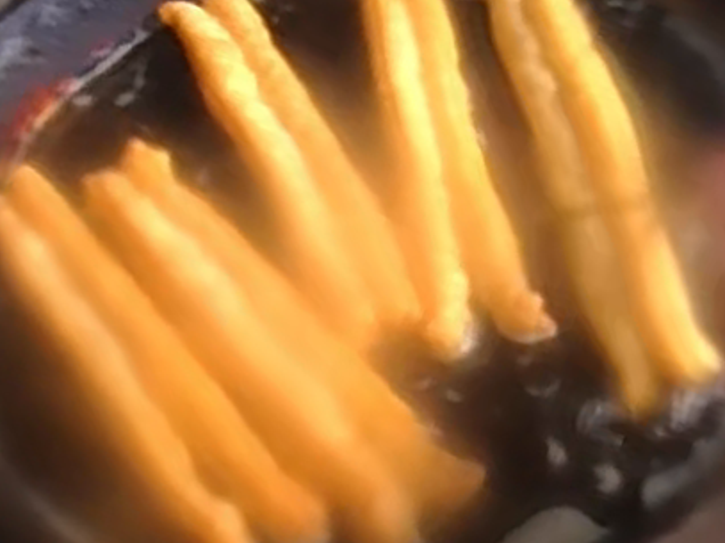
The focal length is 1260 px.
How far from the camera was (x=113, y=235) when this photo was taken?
835 mm

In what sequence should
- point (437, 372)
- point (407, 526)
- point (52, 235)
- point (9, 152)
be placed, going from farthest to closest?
point (9, 152) → point (52, 235) → point (437, 372) → point (407, 526)

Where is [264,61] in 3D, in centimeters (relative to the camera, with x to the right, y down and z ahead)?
(-6.7, -14.9, 92.7)

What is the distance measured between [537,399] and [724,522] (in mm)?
136

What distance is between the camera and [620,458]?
2.305 ft

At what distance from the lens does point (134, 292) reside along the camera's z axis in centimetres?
78.7

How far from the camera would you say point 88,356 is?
0.775 m

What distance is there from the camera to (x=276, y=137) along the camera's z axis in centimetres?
88.7

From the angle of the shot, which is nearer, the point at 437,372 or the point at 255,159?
the point at 437,372

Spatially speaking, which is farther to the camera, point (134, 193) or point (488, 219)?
point (134, 193)

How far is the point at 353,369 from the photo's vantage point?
2.415 feet

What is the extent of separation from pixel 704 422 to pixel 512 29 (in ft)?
1.120

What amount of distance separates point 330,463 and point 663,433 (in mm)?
189

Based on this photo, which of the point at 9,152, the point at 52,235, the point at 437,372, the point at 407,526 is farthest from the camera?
the point at 9,152

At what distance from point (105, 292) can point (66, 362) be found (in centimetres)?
5.1

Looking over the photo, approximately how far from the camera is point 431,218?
2.547 feet

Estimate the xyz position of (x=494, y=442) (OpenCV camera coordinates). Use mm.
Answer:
(74, 95, 700)

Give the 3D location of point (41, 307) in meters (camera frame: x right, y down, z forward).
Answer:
(-0.191, 0.022, 0.807)

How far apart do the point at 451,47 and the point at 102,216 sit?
263 millimetres

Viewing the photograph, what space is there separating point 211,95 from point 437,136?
0.639 ft

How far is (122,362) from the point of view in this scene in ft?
2.487

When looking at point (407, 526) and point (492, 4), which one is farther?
point (492, 4)

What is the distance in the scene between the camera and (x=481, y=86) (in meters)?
0.871
